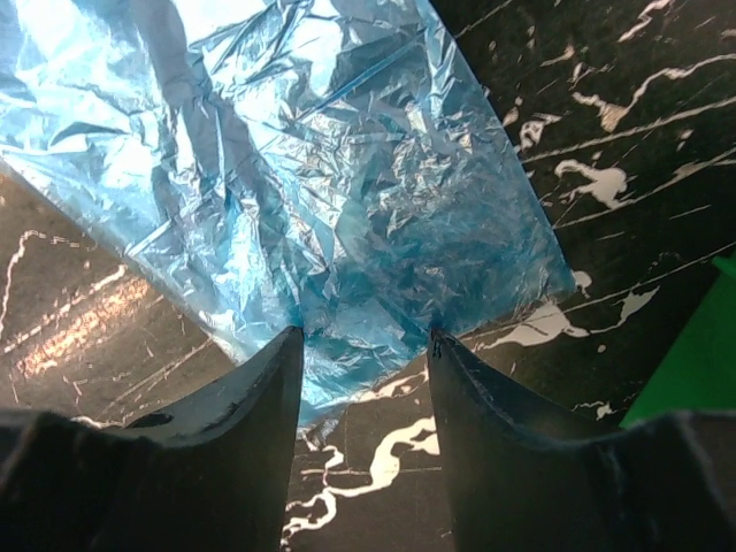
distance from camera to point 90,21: 0.112 meters.
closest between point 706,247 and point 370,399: Point 706,247.
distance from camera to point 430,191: 0.125 meters.
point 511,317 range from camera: 0.147 meters.
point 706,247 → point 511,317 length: 0.060 meters.
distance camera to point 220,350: 0.161 meters.
